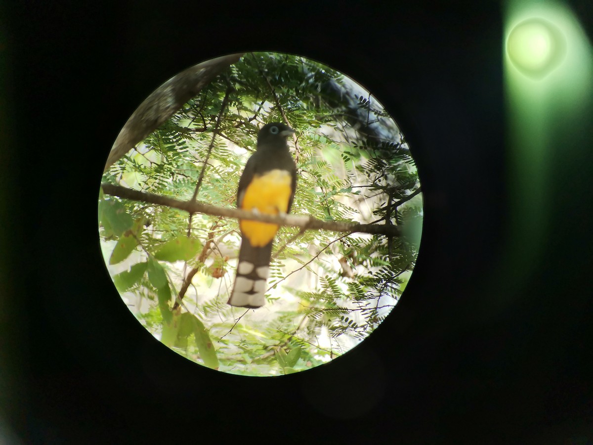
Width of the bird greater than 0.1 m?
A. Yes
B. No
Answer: B
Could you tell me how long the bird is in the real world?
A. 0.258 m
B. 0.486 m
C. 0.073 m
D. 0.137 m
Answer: A
